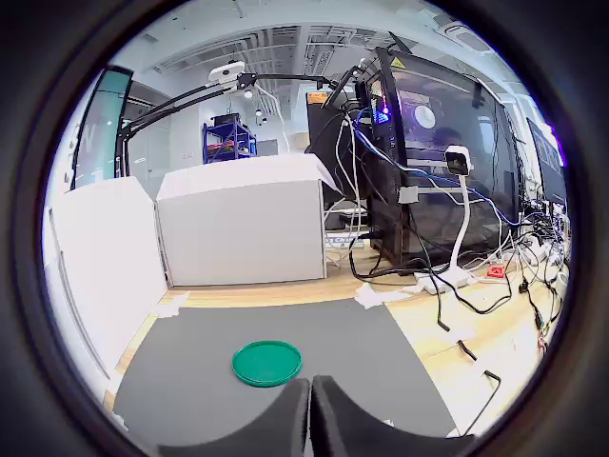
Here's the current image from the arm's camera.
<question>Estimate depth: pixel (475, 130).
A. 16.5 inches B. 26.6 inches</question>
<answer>A</answer>
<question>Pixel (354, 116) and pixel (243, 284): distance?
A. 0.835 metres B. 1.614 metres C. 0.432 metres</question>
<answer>C</answer>
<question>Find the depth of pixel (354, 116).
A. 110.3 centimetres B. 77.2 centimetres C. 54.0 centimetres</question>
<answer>C</answer>
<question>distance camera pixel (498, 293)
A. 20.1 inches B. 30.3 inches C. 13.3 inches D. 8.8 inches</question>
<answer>C</answer>
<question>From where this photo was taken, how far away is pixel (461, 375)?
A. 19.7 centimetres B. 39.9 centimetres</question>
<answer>A</answer>
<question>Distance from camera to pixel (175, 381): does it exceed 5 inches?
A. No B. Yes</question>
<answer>B</answer>
